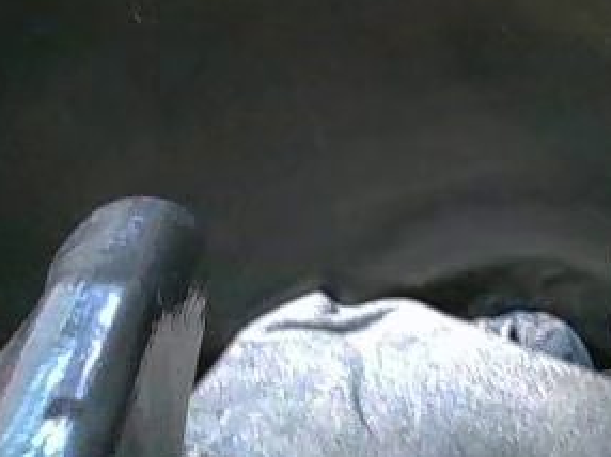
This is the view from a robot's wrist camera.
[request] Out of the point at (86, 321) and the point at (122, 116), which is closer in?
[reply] the point at (86, 321)
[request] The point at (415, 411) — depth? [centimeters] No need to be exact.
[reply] 30 cm
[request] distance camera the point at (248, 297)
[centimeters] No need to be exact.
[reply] 32 cm
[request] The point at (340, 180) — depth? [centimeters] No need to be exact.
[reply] 27 cm
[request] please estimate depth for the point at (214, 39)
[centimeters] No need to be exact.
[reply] 22 cm
